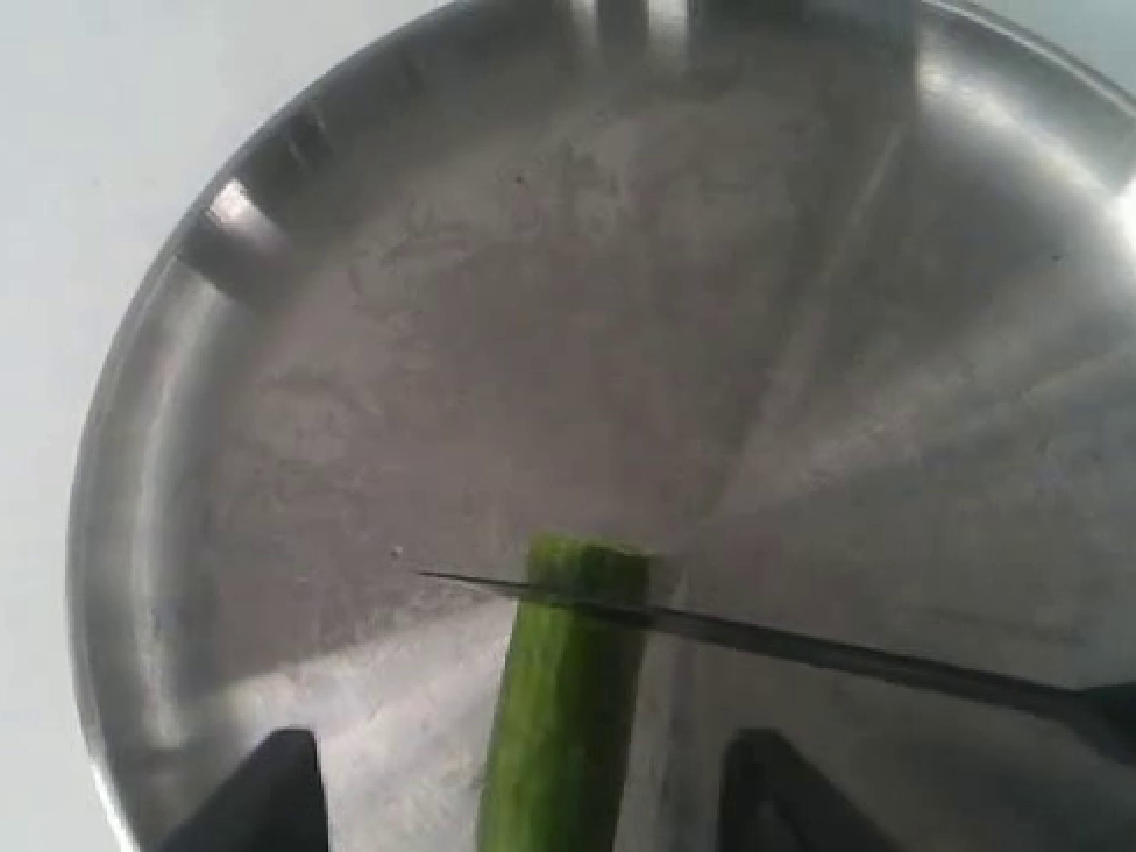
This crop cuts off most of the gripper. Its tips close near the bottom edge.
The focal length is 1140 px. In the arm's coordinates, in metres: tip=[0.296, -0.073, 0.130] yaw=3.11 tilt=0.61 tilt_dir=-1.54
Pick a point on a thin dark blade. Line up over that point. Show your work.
Thin dark blade: pixel (815, 652)
Spot straight below the gripper: (537, 810)
Gap right in the picture ≈ 0.056 m
Gap up in the picture ≈ 0.032 m
Picture right, in the arm's axes = (cos(yaw), sin(yaw)) = (cos(3.11), sin(3.11)) = (-1.000, 0.032)
Picture up, in the arm's axes = (-sin(yaw), cos(yaw)) = (-0.032, -1.000)
Move = gap right · picture right + gap up · picture up = 0.056 · (-1.000, 0.032) + 0.032 · (-0.032, -1.000) = (-0.057, -0.030) m
Goal = tip + move = (0.296, -0.073) + (-0.057, -0.030) = (0.239, -0.103) m
Length of the move = √((-0.057)² + (-0.030)²) = 0.064 m
Lined up to begin with (within 0.02 m)? 0.064 ≥ 0.02, so no
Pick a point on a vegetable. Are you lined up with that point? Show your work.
Vegetable: pixel (559, 743)
Spot straight below the gripper: (537, 810)
Gap right in the picture ≈ 0.004 m
Gap up in the picture ≈ 0.011 m
Picture right, in the arm's axes = (cos(yaw), sin(yaw)) = (cos(3.11), sin(3.11)) = (-1.000, 0.032)
Picture up, in the arm's axes = (-sin(yaw), cos(yaw)) = (-0.032, -1.000)
Move = gap right · picture right + gap up · picture up = 0.004 · (-1.000, 0.032) + 0.011 · (-0.032, -1.000) = (-0.004, -0.011) m
Goal = tip + move = (0.296, -0.073) + (-0.004, -0.011) = (0.292, -0.084) m
Length of the move = √((-0.004)² + (-0.011)²) = 0.012 m
Lined up (within 0.02 m)? 0.012 < 0.02, so yes
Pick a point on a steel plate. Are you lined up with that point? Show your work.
Steel plate: pixel (464, 301)
Spot straight below the gripper: (537, 810)
Gap right in the picture ≈ -0.018 m
Gap up in the picture ≈ 0.112 m
Picture right, in the arm's axes = (cos(yaw), sin(yaw)) = (cos(3.11), sin(3.11)) = (-1.000, 0.032)
Picture up, in the arm's axes = (-sin(yaw), cos(yaw)) = (-0.032, -1.000)
Move = gap right · picture right + gap up · picture up = -0.018 · (-1.000, 0.032) + 0.112 · (-0.032, -1.000) = (0.014, -0.113) m
Goal = tip + move = (0.296, -0.073) + (0.014, -0.113) = (0.310, -0.186) m
Length of the move = √(0.014² + (-0.113)²) = 0.114 m
Lined up (within 0.02 m)? 0.114 ≥ 0.02, so no
